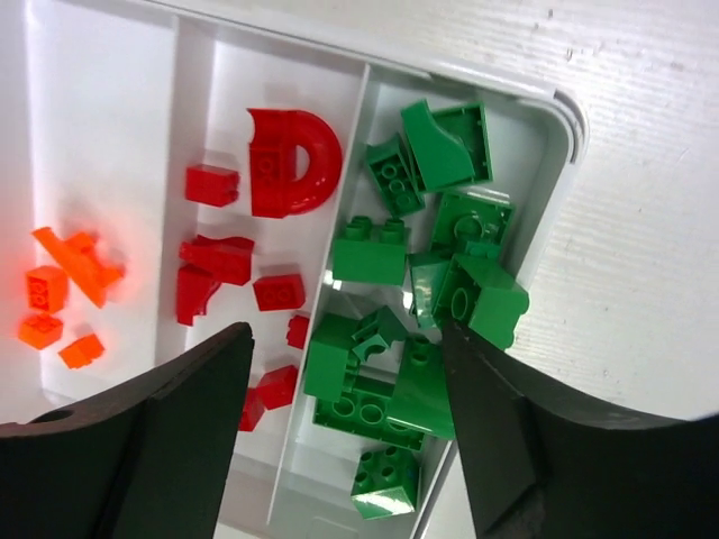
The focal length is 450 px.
Q1. Estimate the small red lego located at [278, 292]'s real width, not how big it looks in the image.
A1. 1.7 cm

Q2. Which is nearer in depth, the curved red lego located at [281, 195] or the small green lego located at [385, 489]?
A2. the curved red lego

Q3. What's the depth of the small red lego located at [278, 292] in this frame?
A3. 22.9 cm

Q4. Would a 5 cm slot accommodate the small green lego located at [385, 489] widthwise? Reply YES or NO.
A4. YES

Q5. Compute the real length of the small red lego located at [278, 292].
A5. 2.6 cm

